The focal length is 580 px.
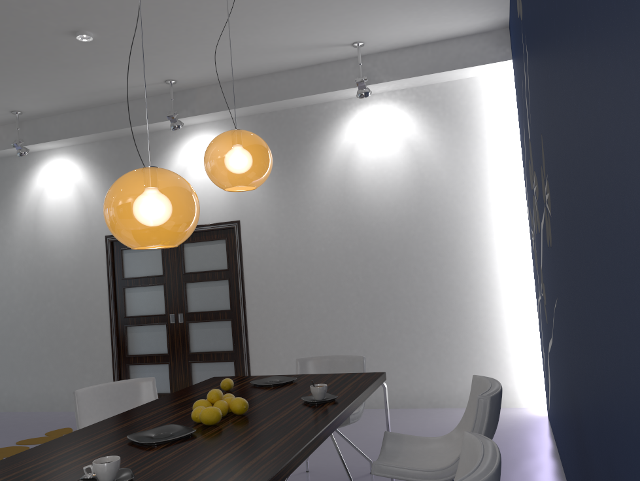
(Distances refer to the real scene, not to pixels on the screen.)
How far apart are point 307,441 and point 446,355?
3830mm

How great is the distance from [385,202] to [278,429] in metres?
3.89

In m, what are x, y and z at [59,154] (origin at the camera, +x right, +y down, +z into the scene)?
(-3.21, -1.06, 7.15)

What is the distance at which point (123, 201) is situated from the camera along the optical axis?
2079 mm

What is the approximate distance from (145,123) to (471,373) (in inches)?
171

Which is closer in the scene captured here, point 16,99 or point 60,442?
point 60,442

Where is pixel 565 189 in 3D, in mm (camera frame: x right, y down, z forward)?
(917, -190, 2161)

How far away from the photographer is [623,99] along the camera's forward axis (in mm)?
1107

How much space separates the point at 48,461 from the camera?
2.09 m

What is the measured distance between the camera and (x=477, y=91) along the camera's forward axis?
566 centimetres

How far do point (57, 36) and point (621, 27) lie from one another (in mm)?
4775

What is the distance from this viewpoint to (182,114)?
6304 millimetres

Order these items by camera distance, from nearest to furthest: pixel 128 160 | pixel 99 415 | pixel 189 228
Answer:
pixel 189 228 < pixel 99 415 < pixel 128 160

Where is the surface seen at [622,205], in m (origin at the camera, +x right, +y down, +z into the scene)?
(0.63, -0.07, 1.20)

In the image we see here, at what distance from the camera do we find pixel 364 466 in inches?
162

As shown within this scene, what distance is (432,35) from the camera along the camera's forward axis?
17.6 ft

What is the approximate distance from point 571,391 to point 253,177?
6.02ft

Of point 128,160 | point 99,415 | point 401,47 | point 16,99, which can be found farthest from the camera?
point 128,160

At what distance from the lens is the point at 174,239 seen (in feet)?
7.12

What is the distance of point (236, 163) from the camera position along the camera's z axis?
2.88 m

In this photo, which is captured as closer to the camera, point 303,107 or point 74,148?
point 303,107

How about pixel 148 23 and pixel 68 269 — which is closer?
pixel 148 23

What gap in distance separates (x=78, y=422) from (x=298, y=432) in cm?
187
